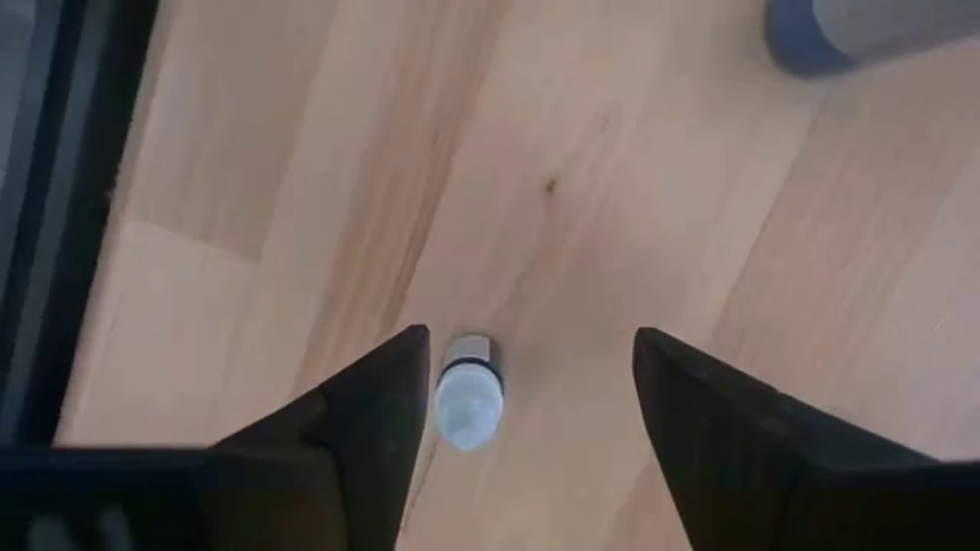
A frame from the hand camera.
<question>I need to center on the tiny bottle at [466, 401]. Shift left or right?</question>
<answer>left</answer>
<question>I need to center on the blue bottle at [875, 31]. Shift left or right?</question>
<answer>right</answer>
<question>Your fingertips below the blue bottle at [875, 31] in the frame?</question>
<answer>yes</answer>
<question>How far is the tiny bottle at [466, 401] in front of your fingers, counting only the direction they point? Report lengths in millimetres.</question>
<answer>6 millimetres</answer>
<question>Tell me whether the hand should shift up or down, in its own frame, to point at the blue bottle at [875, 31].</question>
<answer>up</answer>
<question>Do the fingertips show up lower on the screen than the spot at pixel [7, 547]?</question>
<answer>no</answer>
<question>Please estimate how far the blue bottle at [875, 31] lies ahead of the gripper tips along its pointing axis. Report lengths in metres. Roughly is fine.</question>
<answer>0.03 metres</answer>
